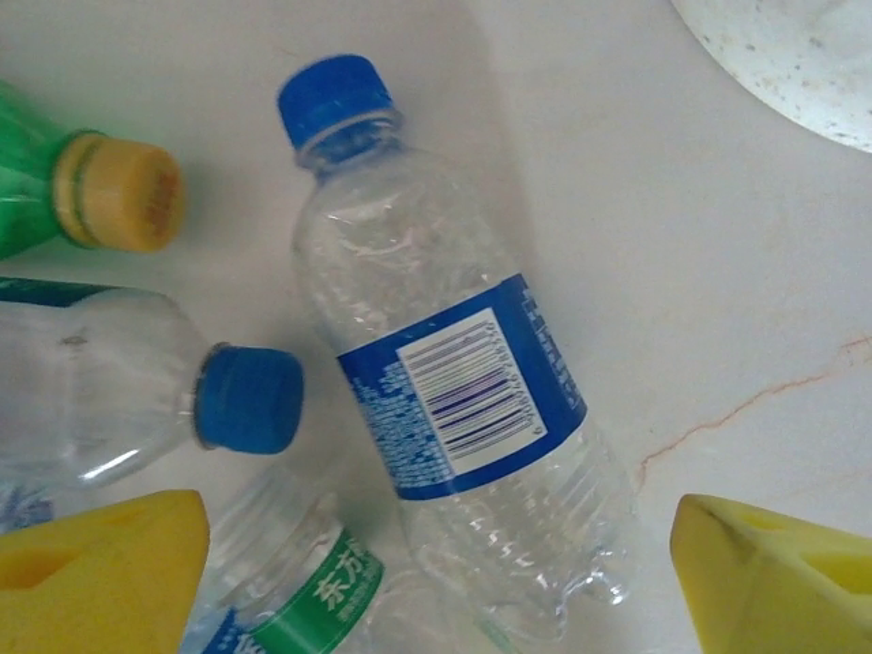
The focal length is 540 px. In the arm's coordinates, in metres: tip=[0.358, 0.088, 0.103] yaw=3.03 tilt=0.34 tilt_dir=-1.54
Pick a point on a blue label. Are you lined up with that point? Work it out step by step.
Blue label: at (468, 394)
Spot straight below the gripper: (446, 454)
Offset right in the picture ~ 0.005 m
Offset up in the picture ~ 0.014 m
Picture right, in the arm's axes = (cos(yaw), sin(yaw)) = (cos(3.03), sin(3.03)) = (-0.994, 0.111)
Picture up, in the arm's axes = (-sin(yaw), cos(yaw)) = (-0.111, -0.994)
Move = offset right * picture right + offset up * picture up = 0.005 * (-0.994, 0.111) + 0.014 * (-0.111, -0.994) = (-0.007, -0.013) m
New position = tip + move = (0.358, 0.088) + (-0.007, -0.013) = (0.351, 0.075) m
Length of the move = sqrt((-0.007)**2 + (-0.013)**2) = 0.015 m
Lined up (within 0.02 m)? 0.015 < 0.02, so yes
